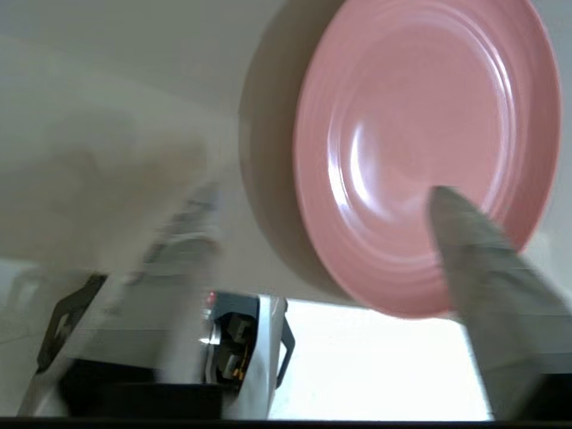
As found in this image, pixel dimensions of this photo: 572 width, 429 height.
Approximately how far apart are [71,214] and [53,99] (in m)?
0.046

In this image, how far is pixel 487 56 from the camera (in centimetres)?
23.9

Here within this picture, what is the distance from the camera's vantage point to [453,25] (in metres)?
0.224

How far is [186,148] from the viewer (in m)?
0.177

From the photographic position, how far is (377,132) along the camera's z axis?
0.223 m

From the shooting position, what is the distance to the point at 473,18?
0.739 feet

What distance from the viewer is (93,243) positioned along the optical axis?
16.7 cm

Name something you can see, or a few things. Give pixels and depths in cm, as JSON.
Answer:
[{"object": "pink plate", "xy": [426, 148], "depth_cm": 24.3}]

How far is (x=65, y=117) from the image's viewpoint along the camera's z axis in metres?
0.155

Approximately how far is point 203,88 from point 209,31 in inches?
0.97

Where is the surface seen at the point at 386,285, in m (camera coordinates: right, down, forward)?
(0.060, 0.042, 0.228)

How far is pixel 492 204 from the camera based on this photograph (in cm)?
26.6

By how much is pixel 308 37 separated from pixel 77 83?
107mm

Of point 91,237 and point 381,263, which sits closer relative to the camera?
point 91,237

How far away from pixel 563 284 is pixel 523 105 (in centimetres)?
19.5

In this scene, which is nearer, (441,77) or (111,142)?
(111,142)

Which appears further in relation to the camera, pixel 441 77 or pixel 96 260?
pixel 441 77

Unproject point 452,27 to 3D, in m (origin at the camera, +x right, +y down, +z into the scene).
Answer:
(0.098, -0.110, 0.225)
